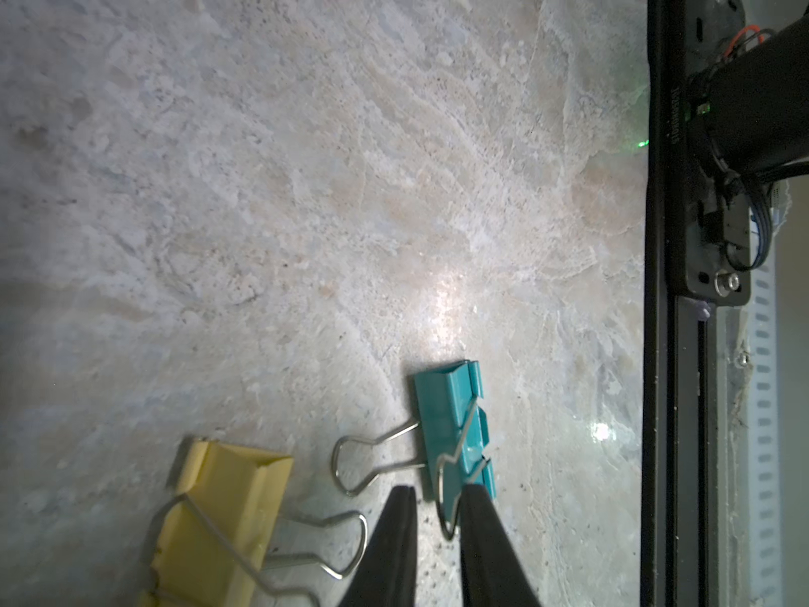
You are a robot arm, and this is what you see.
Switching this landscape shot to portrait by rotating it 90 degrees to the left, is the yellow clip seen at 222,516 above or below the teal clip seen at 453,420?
Below.
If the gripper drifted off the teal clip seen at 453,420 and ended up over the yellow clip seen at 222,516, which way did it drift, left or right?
Left.
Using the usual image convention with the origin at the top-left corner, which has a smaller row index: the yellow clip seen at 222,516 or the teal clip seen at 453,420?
The teal clip.
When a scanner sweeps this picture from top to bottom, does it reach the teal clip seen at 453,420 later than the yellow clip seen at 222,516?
No.
